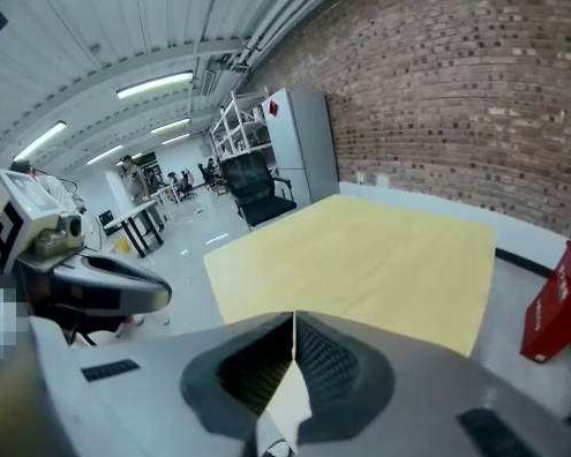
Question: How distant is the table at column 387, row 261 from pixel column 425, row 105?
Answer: 57.0 inches

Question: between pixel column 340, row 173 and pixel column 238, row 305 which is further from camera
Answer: pixel column 340, row 173

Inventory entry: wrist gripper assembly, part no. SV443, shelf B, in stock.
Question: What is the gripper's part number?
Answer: SV443

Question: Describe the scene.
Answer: A wide, distorted view shows a large indoor workspace with a pale yellow flat surface in front of a gripper. A brick wall runs along the right, with a tall grey cabinet or fridge, a black office chair and white shelving nearby. People and desks are visible in the background under bright ceiling lights.

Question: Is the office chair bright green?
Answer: No, it's black.

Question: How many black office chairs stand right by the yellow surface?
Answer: There is one black office chair beside it.

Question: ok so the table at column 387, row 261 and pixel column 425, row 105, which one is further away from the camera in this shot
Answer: pixel column 425, row 105

